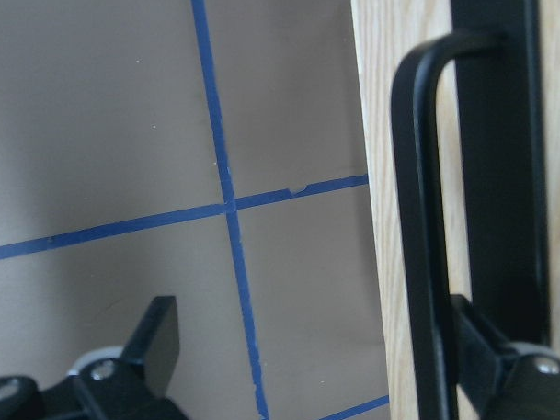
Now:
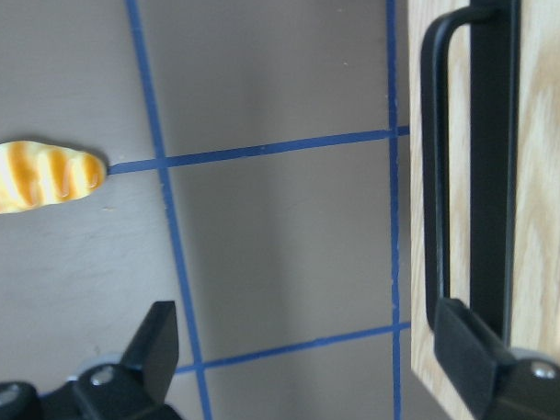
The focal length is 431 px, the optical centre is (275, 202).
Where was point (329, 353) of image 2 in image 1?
out of view
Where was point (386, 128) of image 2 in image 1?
[221, 201]
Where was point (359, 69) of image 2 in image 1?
[173, 132]
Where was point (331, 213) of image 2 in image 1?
hidden
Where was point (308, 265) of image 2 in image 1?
hidden
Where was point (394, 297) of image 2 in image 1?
[261, 405]
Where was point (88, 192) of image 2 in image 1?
out of view
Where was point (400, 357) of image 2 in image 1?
out of view
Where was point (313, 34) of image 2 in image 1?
[104, 92]
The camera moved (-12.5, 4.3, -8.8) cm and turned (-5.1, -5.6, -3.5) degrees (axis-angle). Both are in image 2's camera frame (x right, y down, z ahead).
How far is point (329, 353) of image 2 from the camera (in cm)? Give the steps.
Match in image 1: out of view, so can't triangulate
Estimated depth ~ 51.6 cm
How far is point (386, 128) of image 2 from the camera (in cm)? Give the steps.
Match in image 1: (221, 201)
Lens distortion: small
Corrected for the turn = (221, 201) rotated by (5.1, 5.6, 3.5) degrees = (265, 161)
Parallax in x = 265 - 386 = -121 px
Pixels from centre = 265 - 275 = -10 px
Depth = (focal length * move right - pixels from centre * move ahead) / parallax = (431 * (-12.5) - (-10) * (-8.8)) / (-121) = (-5387.5 - 88) / (-121) = -5475.5 / (-121) = 45.3 cm
